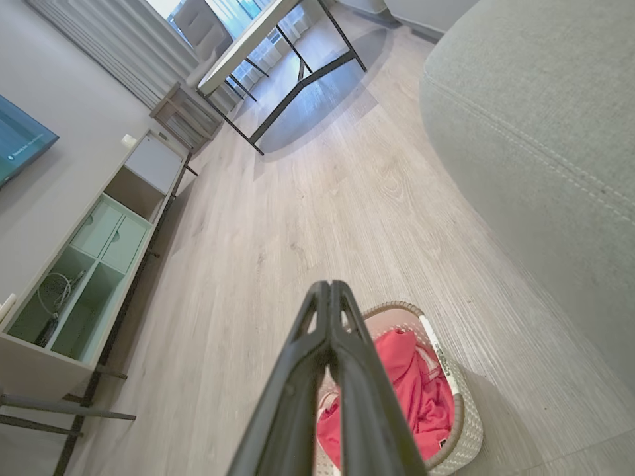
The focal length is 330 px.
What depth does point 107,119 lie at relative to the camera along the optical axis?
3237 mm

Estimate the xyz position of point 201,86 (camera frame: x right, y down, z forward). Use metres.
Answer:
(-0.615, -0.807, 1.740)

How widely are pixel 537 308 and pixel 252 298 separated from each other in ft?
2.67

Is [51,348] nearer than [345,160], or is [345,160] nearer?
[345,160]

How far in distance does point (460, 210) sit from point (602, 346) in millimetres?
437

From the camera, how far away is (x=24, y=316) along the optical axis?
154.7 centimetres

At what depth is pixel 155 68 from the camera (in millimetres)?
3613

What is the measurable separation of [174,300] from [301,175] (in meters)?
0.83

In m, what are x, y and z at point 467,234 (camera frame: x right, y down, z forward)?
(0.305, -0.007, 0.651)

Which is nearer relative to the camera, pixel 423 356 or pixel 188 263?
pixel 423 356

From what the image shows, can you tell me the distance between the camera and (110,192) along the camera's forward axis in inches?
87.32

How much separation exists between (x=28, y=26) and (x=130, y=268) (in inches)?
125.56

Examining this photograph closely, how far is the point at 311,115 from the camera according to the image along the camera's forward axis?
69.01 inches

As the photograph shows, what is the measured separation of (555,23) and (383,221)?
58.3 cm

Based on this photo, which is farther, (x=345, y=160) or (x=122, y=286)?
(x=122, y=286)

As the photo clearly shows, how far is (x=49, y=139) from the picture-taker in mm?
2522

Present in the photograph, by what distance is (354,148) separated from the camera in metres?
1.19

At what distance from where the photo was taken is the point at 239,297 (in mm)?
1140

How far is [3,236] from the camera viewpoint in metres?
1.97

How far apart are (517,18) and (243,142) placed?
2272mm

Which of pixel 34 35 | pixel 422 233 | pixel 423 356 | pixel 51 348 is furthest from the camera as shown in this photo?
pixel 34 35

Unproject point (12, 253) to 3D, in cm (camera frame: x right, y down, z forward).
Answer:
(-182.1, 9.3, 196.1)

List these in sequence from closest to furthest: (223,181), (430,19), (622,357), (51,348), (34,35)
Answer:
1. (622,357)
2. (430,19)
3. (51,348)
4. (223,181)
5. (34,35)
